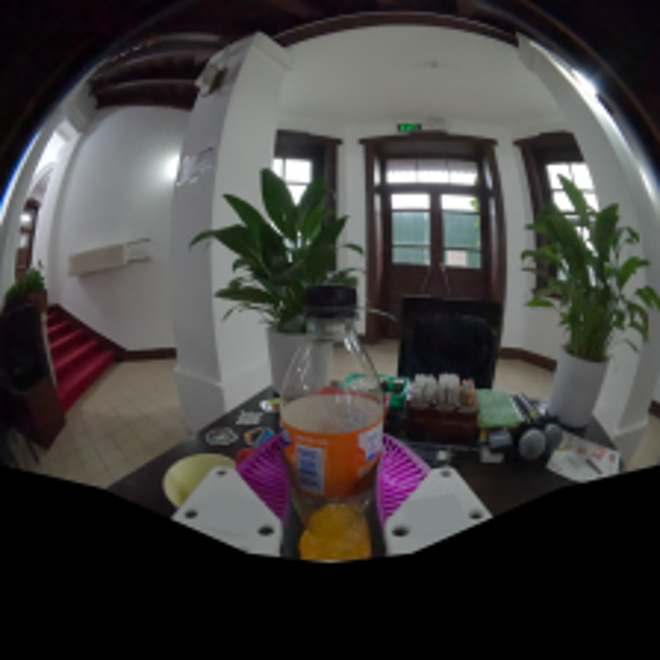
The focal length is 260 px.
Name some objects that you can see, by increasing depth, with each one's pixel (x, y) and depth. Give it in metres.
- yellow bowl: [190, 472], 0.236 m
- brown wooden box: [458, 425], 0.419 m
- green book: [496, 408], 0.434 m
- green potted plant: [281, 254], 0.574 m
- black monitor: [440, 337], 0.931 m

